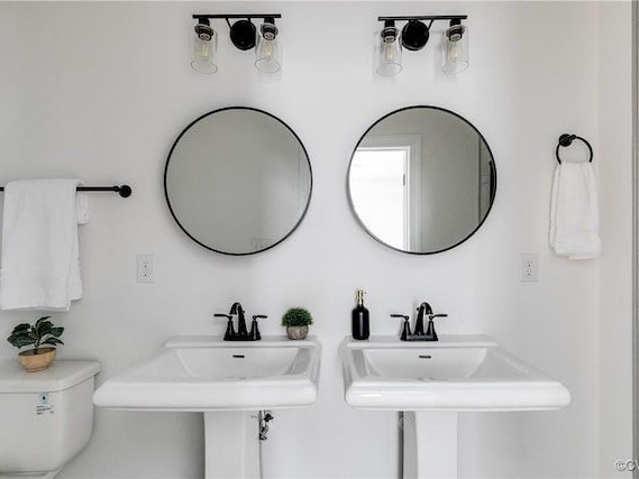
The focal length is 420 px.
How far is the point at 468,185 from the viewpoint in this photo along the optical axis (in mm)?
1665

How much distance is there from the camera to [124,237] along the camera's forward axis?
173 centimetres

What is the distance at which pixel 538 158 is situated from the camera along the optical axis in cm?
169

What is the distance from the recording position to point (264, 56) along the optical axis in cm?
161

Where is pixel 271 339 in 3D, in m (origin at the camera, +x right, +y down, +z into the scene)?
(-0.19, 0.39, 1.65)

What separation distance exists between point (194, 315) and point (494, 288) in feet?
3.96

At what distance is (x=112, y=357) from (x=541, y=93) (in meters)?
2.02

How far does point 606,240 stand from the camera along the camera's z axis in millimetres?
1636

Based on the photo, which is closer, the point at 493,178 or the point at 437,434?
the point at 437,434

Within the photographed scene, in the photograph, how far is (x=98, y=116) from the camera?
174 centimetres

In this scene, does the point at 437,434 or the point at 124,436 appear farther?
the point at 124,436

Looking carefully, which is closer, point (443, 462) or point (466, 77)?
point (443, 462)

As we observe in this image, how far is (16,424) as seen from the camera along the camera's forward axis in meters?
1.49

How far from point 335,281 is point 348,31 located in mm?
1002

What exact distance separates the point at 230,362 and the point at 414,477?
0.74 metres

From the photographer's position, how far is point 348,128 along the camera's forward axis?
1706mm

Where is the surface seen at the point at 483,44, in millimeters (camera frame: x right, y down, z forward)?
(661, -788, 1702)

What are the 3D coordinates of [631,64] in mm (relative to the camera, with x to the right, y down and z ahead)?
(1131, -634, 1522)

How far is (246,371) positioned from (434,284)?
2.62 feet

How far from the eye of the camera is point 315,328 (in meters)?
1.70

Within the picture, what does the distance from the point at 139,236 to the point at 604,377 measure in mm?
1924
